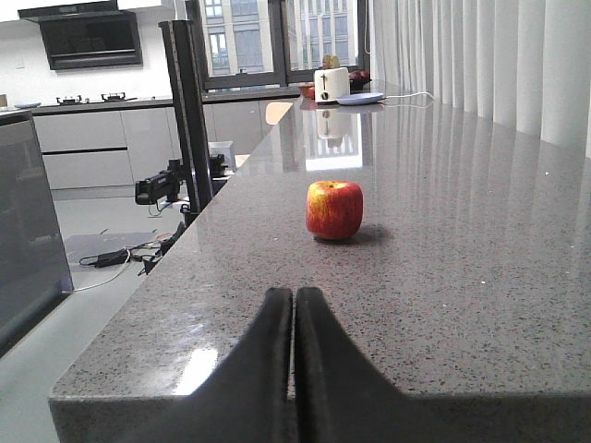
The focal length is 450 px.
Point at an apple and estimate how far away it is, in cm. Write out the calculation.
Position in the image: (334, 210)
Opposite edges: (334, 181), (334, 240)
Apparent size = 240 − 181 = 59 px
Physical size ≈ 7.0 cm
Distance from the camera = focal length × physical size / apparent size = 450 × 7.0 / 59 = 53.4 cm
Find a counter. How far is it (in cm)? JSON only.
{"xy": [462, 305], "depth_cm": 37.4}
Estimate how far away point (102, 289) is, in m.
2.411
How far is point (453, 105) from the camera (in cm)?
167.5
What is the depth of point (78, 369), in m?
0.336
